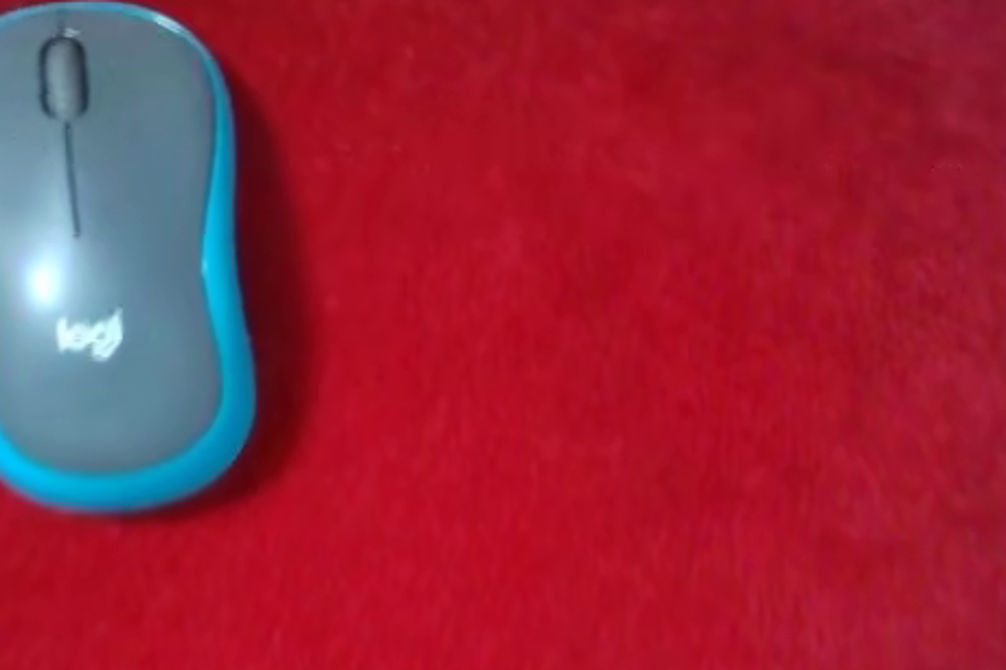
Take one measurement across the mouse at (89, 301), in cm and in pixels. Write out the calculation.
Physical size ~ 9.4 cm
Edges: (65, 4), (106, 510)
Apparent size = sqrt((106 - 65)**2 + (510 - 4)**2) = 508 px
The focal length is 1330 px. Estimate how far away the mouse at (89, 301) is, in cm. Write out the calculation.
Depth = focal length * physical size / apparent size = 1330 * 9.4 / 508 = 24.6 cm
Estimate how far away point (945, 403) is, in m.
0.29
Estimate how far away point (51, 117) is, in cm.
24.4
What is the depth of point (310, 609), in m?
0.27
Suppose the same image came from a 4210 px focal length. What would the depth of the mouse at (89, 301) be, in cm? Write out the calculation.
Depth = focal length * physical size / apparent size = 4210 * 9.4 / 508 = 77.9 cm
